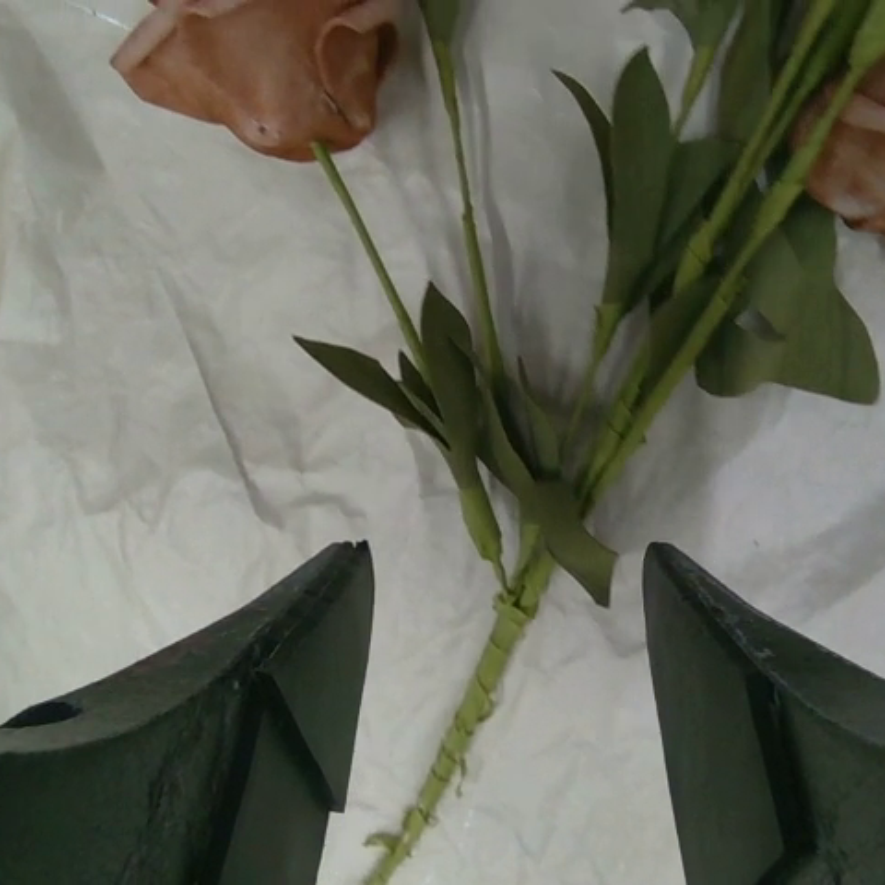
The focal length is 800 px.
Input: If the bouquet slid straight toward the gripper, which way would it move across this image, left or right?
a: right b: left
Output: b
Input: Using only one horizontal arrow key, which one, right or left, walks a crosshair from the brown rose at (270,69) onto the bouquet?
a: right b: left
Output: a
